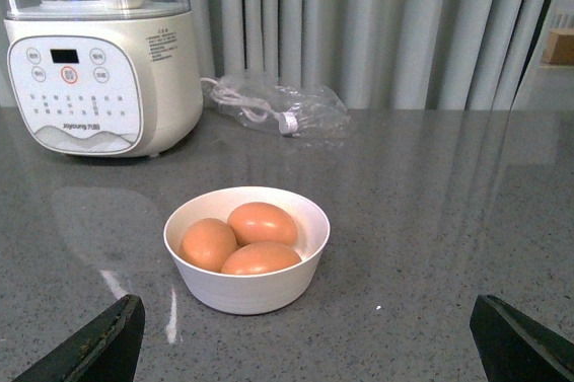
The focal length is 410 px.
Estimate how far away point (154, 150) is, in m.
0.505
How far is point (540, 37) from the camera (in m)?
0.659
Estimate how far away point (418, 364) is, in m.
0.244
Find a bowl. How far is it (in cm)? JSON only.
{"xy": [233, 294], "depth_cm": 25.8}
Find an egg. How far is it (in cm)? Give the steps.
Position in the image: (257, 221)
Endpoints: (228, 223), (295, 223)
Span in the image = 295 - 228 = 67 px
Real span ≈ 5.3 cm
Distance = focal length · real span / span in the image = 410 · 5.3 / 67 = 32.4 cm
